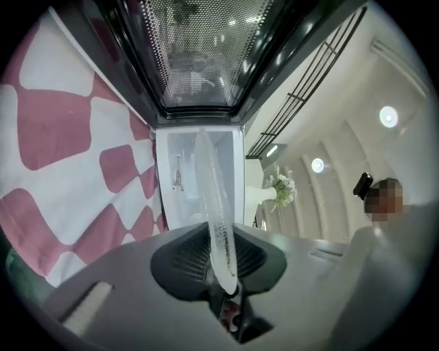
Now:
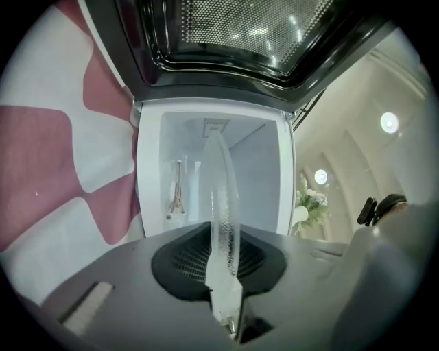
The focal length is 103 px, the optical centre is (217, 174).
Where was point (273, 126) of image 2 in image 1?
[231, 134]
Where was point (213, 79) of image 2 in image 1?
[190, 119]
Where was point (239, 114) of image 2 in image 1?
[208, 131]
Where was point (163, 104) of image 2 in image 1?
[167, 128]
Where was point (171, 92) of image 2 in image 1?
[171, 124]
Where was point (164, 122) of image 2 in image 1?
[169, 137]
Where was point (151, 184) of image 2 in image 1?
[165, 170]
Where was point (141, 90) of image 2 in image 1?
[155, 124]
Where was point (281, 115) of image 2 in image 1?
[237, 126]
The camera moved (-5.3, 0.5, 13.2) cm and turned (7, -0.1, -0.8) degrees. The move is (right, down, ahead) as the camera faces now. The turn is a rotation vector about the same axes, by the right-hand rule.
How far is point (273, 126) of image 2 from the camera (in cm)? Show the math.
In image 1: (231, 134)
Lens distortion: too large to triangulate
Estimated depth ≈ 15.2 cm
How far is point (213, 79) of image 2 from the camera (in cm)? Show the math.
In image 1: (190, 119)
Lens distortion: too large to triangulate
Estimated depth ≈ 8.5 cm
